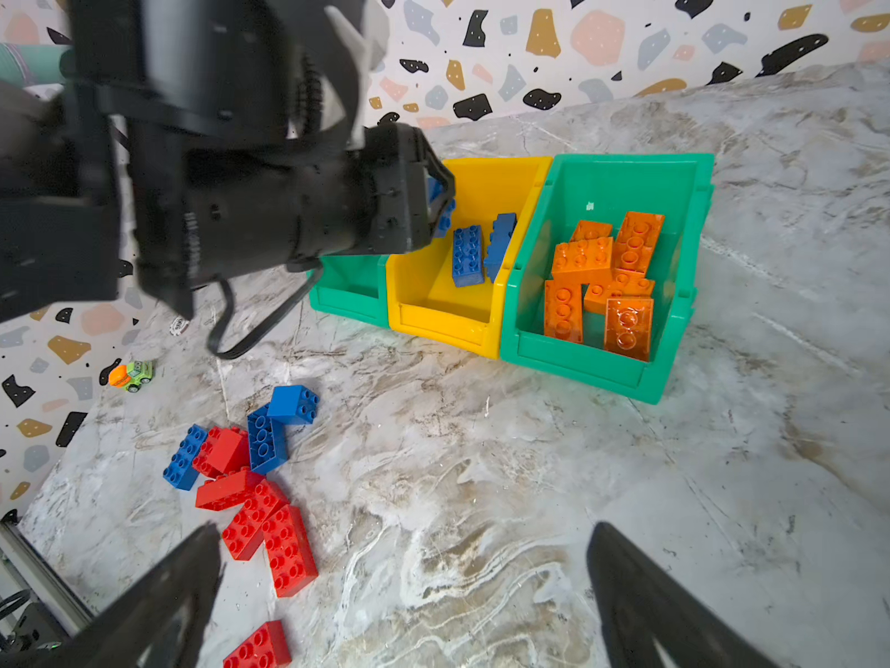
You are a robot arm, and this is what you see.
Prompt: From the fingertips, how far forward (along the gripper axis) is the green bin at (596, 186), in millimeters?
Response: Looks like 302 millimeters.

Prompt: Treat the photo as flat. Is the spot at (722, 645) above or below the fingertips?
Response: In the photo, the spot at (722, 645) is below the fingertips.

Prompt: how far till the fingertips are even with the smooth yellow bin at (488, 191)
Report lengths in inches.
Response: 14.3 inches or so.

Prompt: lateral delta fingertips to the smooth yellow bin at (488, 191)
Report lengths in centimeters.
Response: 8.7 centimeters to the right, approximately.

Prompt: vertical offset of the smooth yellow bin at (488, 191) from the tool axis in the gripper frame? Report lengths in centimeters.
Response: You'd move 3.5 centimeters up.

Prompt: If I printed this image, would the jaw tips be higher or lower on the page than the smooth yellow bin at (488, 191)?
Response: The jaw tips are lower in the image.

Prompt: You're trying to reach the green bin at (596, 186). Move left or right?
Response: Going by the photo, right.

